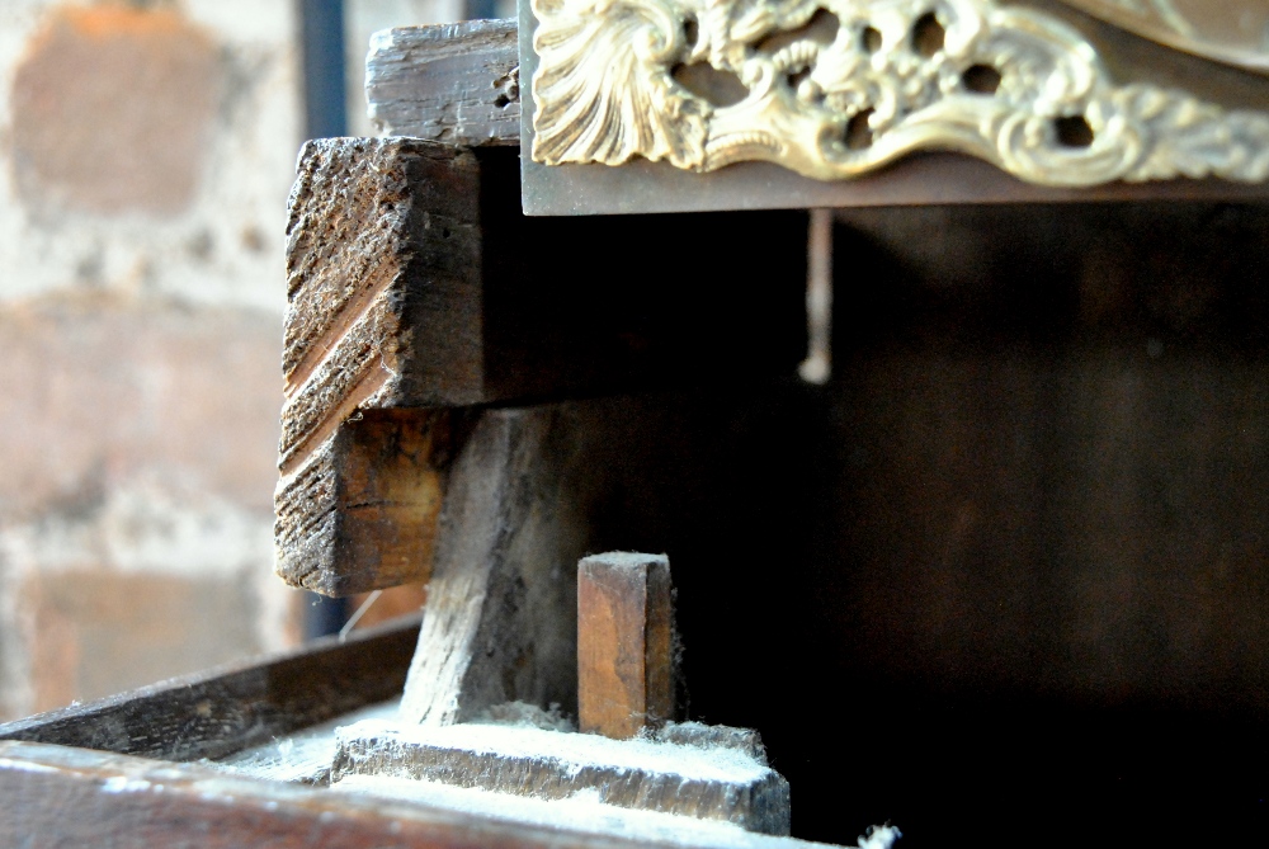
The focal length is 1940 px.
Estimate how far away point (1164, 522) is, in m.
0.711
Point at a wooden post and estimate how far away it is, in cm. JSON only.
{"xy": [624, 644], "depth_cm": 52.1}
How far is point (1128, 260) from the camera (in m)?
0.726
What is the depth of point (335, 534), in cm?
54.9
